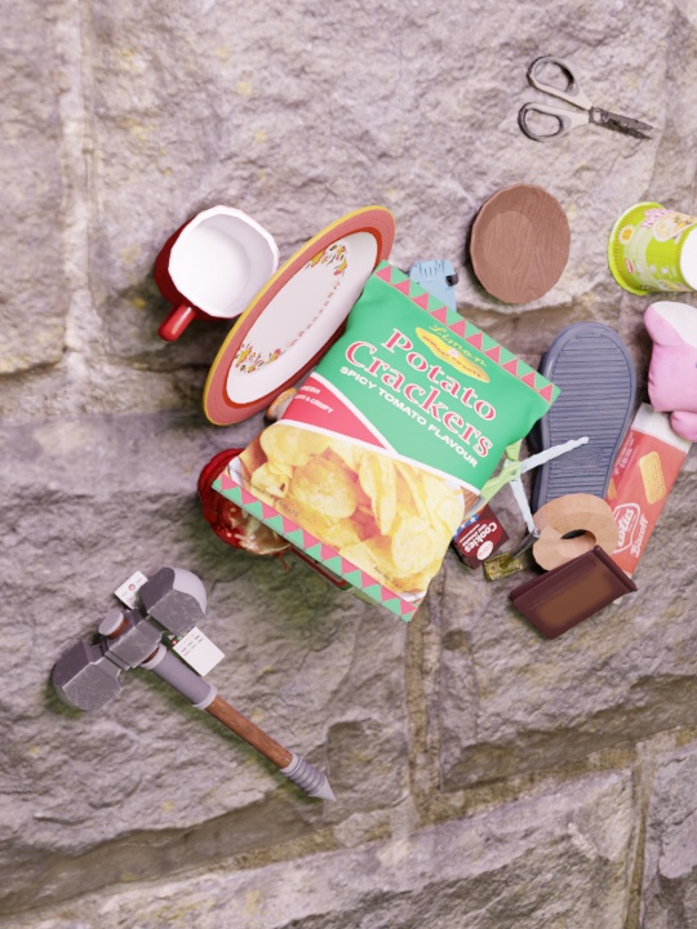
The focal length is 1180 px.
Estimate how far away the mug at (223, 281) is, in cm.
97.1
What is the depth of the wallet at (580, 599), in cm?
128.9
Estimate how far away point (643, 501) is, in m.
1.310
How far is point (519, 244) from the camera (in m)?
1.155
